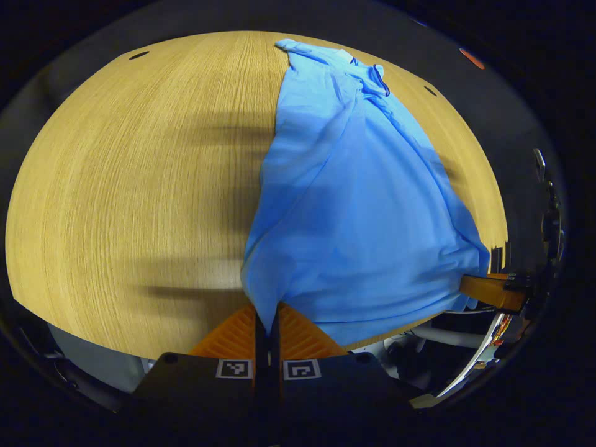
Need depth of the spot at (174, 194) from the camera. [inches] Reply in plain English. The camera is separated from the spot at (174, 194) by 5.4 in.
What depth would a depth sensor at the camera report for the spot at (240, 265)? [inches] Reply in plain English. The distance from the camera to the spot at (240, 265) comes out to 5.6 in.
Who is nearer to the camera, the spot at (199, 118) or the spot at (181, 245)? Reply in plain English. Of the spot at (199, 118) and the spot at (181, 245), the one in front from the camera's view is the spot at (181, 245).
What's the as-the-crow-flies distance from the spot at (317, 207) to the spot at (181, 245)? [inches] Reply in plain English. The direct distance between the spot at (317, 207) and the spot at (181, 245) works out to 4.5 in.
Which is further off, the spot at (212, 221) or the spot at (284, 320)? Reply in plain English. Between the spot at (284, 320) and the spot at (212, 221), the one that lies farther from the camera is the spot at (212, 221).
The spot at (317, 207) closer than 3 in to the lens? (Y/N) N
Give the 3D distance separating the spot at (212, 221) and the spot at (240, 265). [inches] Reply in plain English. The distance from the spot at (212, 221) to the spot at (240, 265) is 1.7 in.
